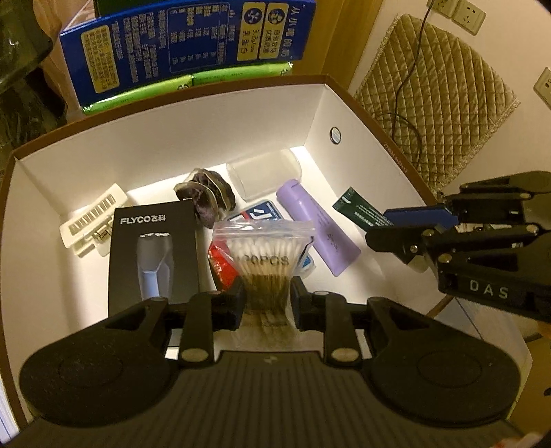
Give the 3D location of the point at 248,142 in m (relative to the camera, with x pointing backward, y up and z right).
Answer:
(-0.286, 0.089, -0.026)

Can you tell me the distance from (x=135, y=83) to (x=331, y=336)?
0.917 feet

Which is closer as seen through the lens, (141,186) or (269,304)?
(269,304)

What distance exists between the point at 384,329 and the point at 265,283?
8.1 cm

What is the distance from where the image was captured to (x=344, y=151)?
0.884 feet

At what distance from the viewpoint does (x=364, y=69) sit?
71.4 centimetres

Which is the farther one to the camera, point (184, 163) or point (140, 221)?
point (184, 163)

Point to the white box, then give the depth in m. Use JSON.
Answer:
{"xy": [165, 137], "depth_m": 0.227}

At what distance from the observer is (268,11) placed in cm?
20.9

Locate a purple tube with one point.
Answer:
[318, 228]

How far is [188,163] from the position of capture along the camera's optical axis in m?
0.271

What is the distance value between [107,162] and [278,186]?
19.0 centimetres

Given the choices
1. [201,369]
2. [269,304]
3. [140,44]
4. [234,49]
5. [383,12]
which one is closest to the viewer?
[201,369]

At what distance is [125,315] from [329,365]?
7.0 cm

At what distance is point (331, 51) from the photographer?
0.616m

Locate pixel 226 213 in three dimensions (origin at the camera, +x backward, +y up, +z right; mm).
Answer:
(-243, 6, -42)

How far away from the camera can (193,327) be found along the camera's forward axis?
0.241 ft

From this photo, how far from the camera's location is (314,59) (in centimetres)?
60.7

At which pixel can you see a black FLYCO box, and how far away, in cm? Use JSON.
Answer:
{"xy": [153, 255], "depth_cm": 19.1}

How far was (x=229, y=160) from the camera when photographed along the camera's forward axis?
300mm
